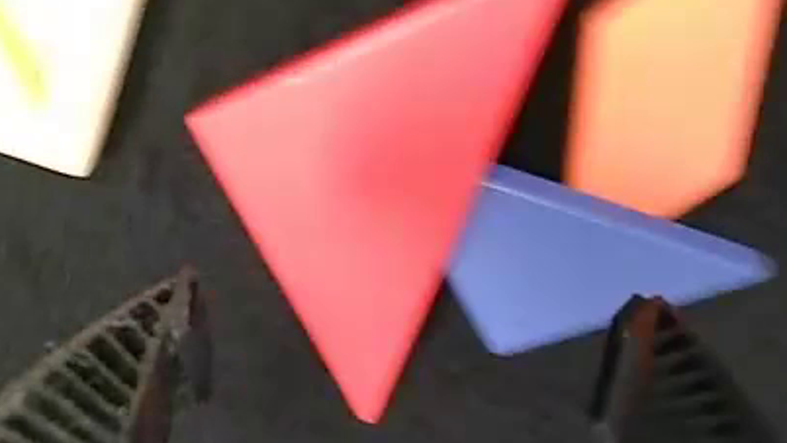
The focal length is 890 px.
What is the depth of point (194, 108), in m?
0.157
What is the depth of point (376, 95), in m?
0.147
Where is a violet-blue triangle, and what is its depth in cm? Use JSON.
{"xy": [592, 273], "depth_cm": 15.7}
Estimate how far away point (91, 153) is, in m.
0.160
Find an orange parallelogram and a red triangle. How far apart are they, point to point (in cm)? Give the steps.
Orange parallelogram: at (680, 49), depth ≈ 14.8 cm
Red triangle: at (384, 165), depth ≈ 15.2 cm
Difference across the image ≈ 5.2 cm
Depth difference = 15.2 - 14.8 = 0.4 cm
Distance = sqrt(difference across the image^2 + depth difference^2) = sqrt(5.2^2 + 0.4^2) = 5.2 cm
